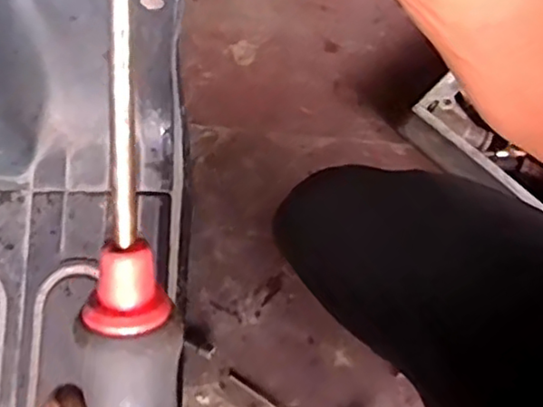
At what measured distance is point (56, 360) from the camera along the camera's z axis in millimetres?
359

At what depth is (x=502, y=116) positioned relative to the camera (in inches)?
11.43

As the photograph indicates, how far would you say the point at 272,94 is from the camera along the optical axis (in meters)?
0.860

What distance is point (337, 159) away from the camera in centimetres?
82.9

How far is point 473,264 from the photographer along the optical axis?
0.525 metres

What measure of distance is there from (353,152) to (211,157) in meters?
0.189

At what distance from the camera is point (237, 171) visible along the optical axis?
0.811 m

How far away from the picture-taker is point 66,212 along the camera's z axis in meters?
0.364

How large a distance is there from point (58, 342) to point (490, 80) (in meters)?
0.268

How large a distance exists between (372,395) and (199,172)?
334 millimetres

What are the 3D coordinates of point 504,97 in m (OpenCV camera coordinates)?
(0.101, -0.048, 0.278)

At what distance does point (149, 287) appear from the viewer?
13.8cm

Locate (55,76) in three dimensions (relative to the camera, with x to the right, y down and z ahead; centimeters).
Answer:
(-12.4, -7.3, 34.3)

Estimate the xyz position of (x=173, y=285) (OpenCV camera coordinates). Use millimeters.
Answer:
(-61, 49, 387)

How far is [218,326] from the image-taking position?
0.761 meters
